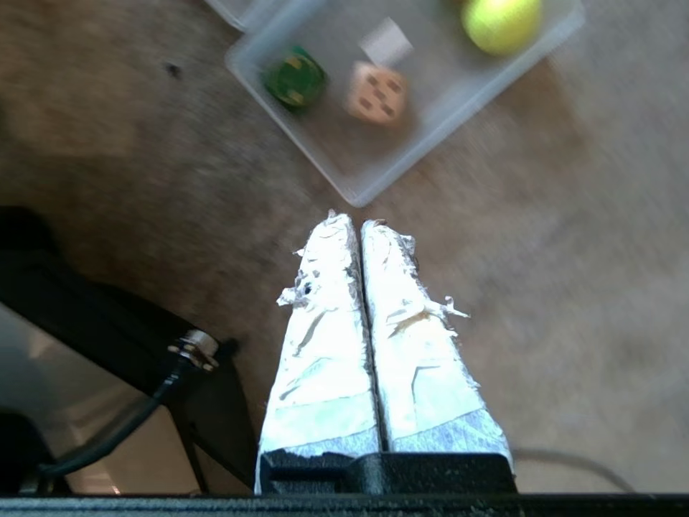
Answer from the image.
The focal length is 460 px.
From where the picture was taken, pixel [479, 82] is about 0.50m away.
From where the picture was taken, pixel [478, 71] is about 0.50m away.
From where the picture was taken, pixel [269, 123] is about 0.51m away.
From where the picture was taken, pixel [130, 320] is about 0.36m away.
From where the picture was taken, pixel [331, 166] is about 0.52m away.
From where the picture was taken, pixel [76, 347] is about 0.31m away.
